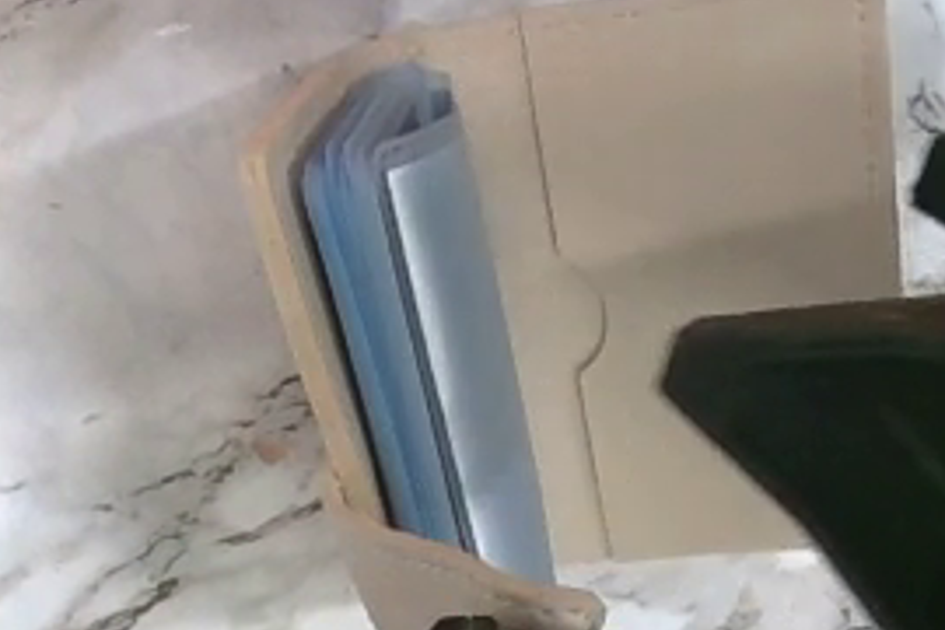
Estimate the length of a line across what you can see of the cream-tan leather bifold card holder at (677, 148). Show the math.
Actual size ≈ 9.9 cm
Opposite edges: (551, 7), (637, 557)
Size in the image = √((637 - 551)² + (557 - 7)²) = 557 px
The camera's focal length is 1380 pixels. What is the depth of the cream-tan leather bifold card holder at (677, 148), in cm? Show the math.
Distance from the camera = focal length · actual size / size in the image = 1380 · 9.9 / 557 = 24.5 cm
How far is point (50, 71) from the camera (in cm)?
20.4
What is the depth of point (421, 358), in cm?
18.0
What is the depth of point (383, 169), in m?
0.173
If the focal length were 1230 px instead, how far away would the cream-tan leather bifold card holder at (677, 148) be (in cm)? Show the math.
Distance from the camera = focal length · actual size / size in the image = 1230 · 9.9 / 557 = 21.9 cm
